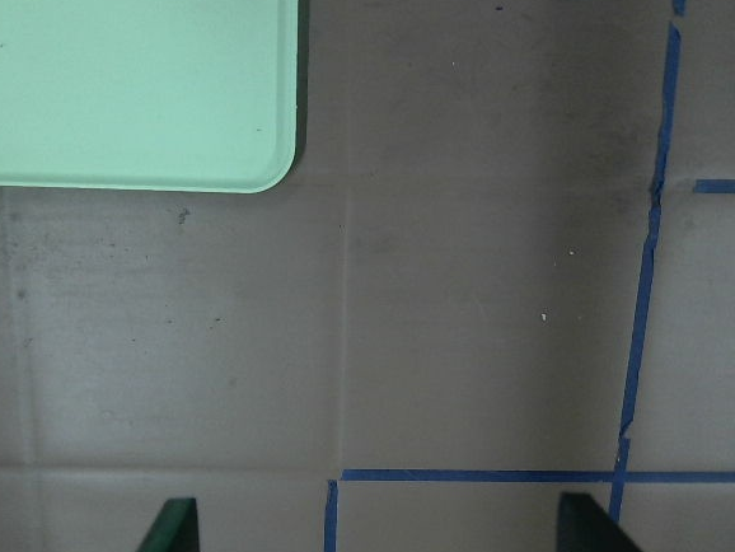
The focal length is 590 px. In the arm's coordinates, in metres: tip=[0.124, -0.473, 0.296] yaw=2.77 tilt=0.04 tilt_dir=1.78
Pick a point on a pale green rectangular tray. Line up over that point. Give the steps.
Pale green rectangular tray: at (94, 89)
Where the gripper would land: (341, 322)
Gap right in the picture ≈ -0.170 m
Gap up in the picture ≈ 0.172 m
Picture right, in the arm's axes = (cos(yaw), sin(yaw)) = (cos(2.77), sin(2.77)) = (-0.932, 0.363)
Picture up, in the arm's axes = (-sin(yaw), cos(yaw)) = (-0.363, -0.932)
Move = gap right * picture right + gap up * picture up = -0.170 * (-0.932, 0.363) + 0.172 * (-0.363, -0.932) = (0.096, -0.222) m
Target = tip + move = (0.124, -0.473) + (0.096, -0.222) = (0.220, -0.695) m
Distance to move = sqrt(0.096^2 + (-0.222)^2) = 0.242 m
Lined up before moving (within 0.02 m)? 0.242 >= 0.02, so no
